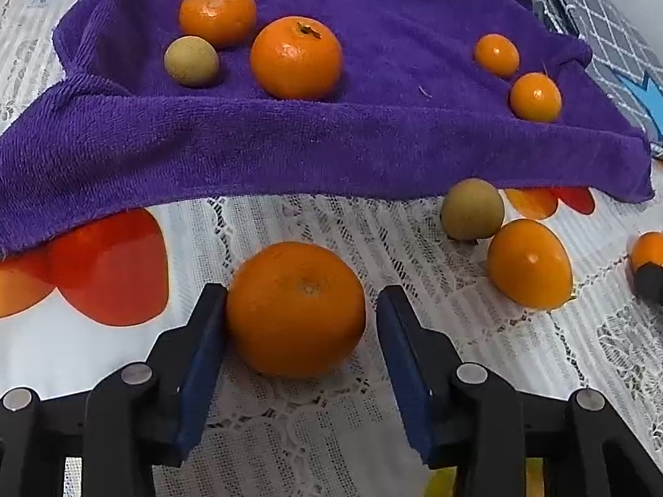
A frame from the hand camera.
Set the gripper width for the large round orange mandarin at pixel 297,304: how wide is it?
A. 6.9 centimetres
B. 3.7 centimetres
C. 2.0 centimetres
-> B
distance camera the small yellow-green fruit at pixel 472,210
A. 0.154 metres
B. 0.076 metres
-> A
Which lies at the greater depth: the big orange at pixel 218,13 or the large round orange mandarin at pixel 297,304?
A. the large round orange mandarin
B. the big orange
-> B
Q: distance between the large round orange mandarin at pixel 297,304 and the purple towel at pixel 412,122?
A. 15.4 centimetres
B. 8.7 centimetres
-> B
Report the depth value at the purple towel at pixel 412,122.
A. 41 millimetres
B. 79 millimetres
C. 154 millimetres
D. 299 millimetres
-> C
